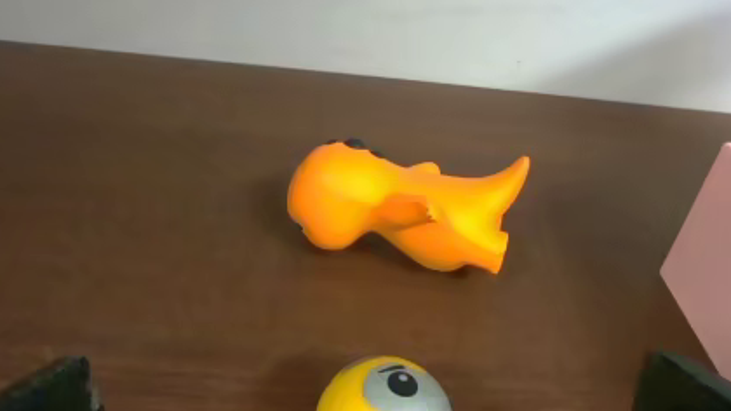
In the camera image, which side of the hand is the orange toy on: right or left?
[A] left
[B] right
B
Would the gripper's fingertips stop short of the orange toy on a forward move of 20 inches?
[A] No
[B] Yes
A
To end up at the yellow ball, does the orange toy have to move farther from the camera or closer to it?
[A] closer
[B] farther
A
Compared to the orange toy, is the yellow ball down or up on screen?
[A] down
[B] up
A
